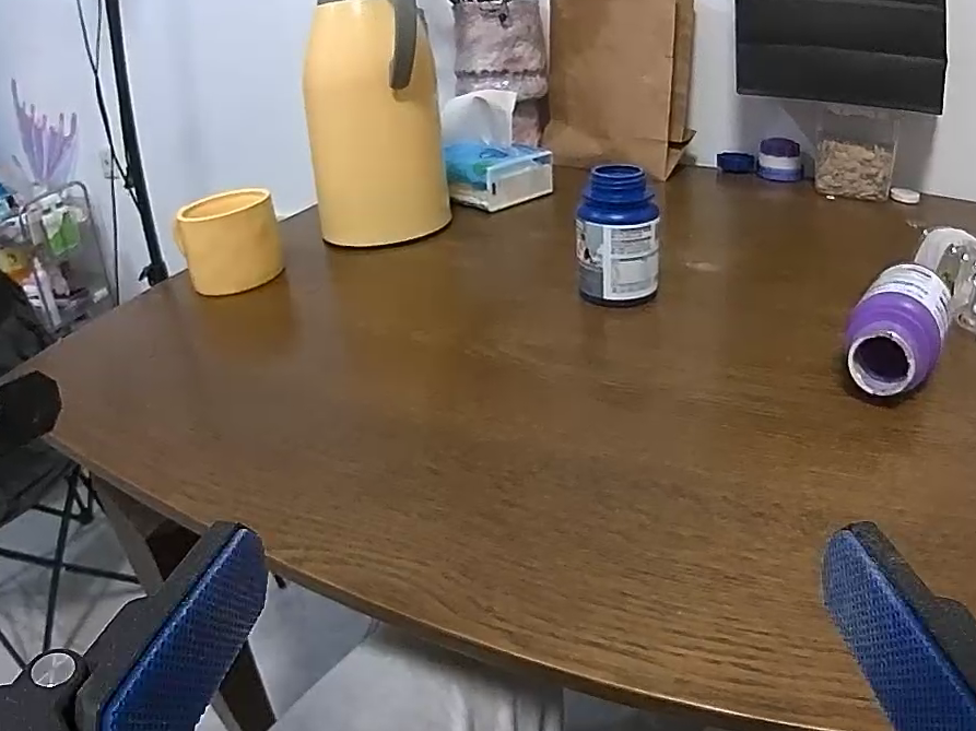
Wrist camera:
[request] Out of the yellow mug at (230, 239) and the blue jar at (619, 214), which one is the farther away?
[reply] yellow mug
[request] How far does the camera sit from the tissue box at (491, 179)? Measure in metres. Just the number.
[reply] 0.718
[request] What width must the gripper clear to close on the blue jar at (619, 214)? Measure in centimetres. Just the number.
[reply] 6.1
